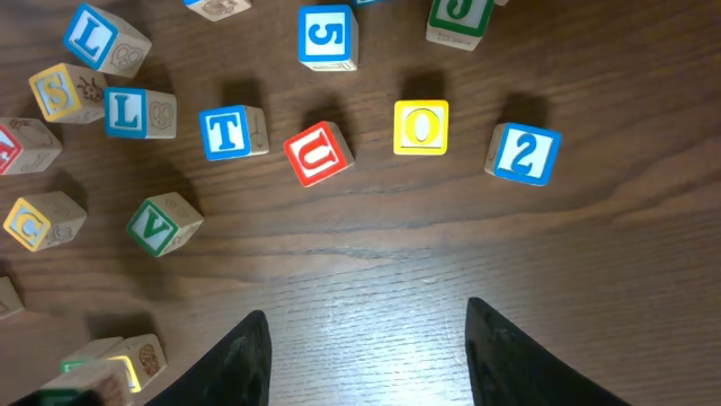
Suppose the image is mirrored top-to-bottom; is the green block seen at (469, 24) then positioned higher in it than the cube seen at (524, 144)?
no
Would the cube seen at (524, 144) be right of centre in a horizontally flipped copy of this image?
no
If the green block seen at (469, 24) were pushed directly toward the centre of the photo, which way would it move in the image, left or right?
left
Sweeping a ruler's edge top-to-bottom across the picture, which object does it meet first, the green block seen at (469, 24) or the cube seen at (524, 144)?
the green block
